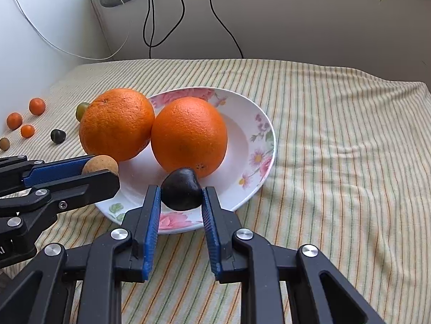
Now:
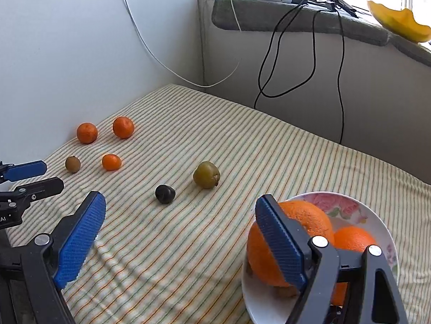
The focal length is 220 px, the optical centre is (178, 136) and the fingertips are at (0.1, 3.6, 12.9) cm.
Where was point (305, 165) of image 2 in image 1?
[174, 82]
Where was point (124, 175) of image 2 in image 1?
[36, 136]
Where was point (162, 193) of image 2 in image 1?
[53, 135]
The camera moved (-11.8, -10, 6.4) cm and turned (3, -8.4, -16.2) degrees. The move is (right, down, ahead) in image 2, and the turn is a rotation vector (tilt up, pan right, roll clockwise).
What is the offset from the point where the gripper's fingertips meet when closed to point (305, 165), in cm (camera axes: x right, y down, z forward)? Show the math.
Match in image 1: (174, 82)
Lens distortion: too large to triangulate
Depth ~ 27.6 cm
Right of the camera ~ 18.1 cm
Down from the camera ~ 4.0 cm
From the fingertips = (right, down, depth) - fingertips = (18.1, 4.0, 27.6) - (0.1, 3.6, 12.9) = (18.0, 0.4, 14.7) cm
Would the fingertips close on that exact spot? no
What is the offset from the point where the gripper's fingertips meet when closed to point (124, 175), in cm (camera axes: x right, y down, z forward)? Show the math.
Match in image 1: (36, 136)
Lens distortion: too large to triangulate
Depth ~ 30.1 cm
Right of the camera ~ -7.7 cm
Down from the camera ~ 5.5 cm
From the fingertips = (right, down, depth) - fingertips = (-7.7, 5.5, 30.1) - (0.1, 3.6, 12.9) = (-7.8, 1.9, 17.2) cm
Would the fingertips close on that exact spot? no
